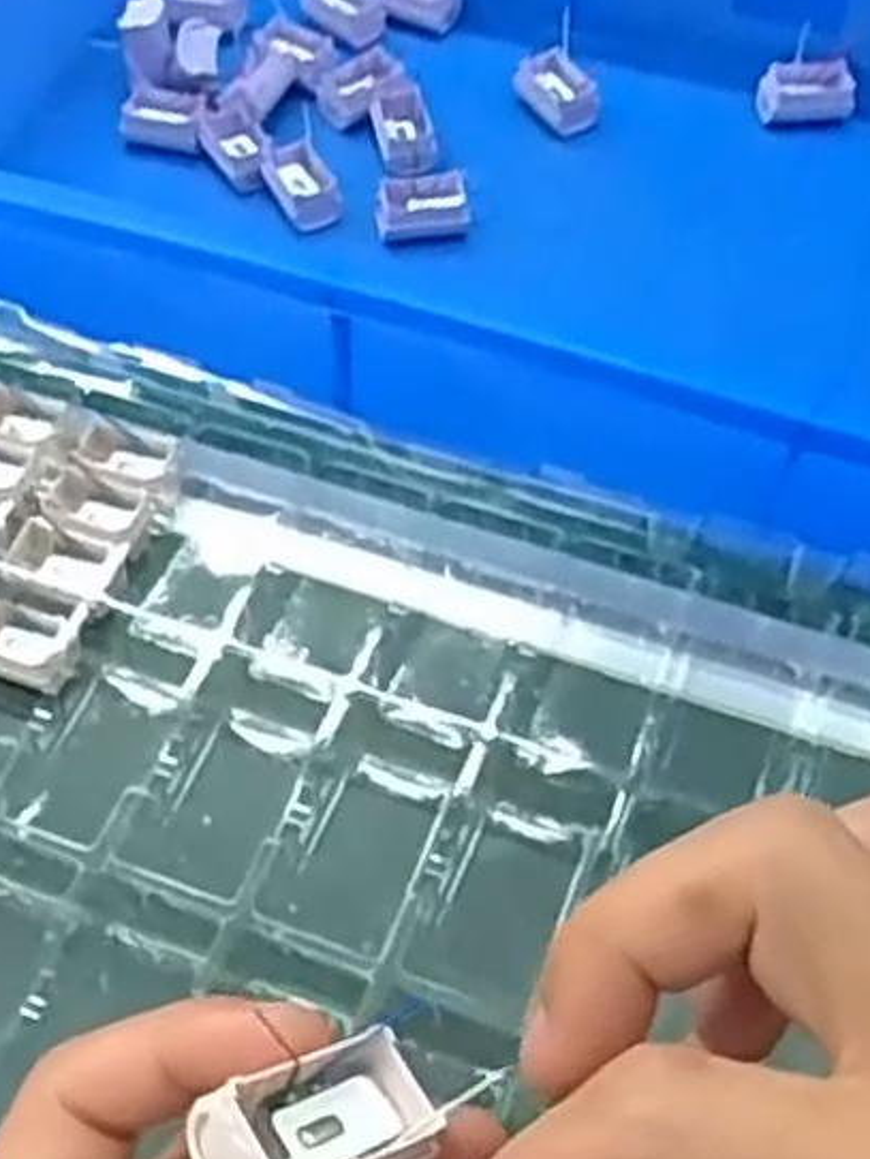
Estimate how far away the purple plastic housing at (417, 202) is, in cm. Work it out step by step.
Endpoints: (376, 207), (470, 207)
Real span: about 3.7 cm
Span in the image = 470 - 376 = 94 px
Focal length: about 1410 px
Distance = focal length * real span / span in the image = 1410 * 3.7 / 94 = 55.5 cm
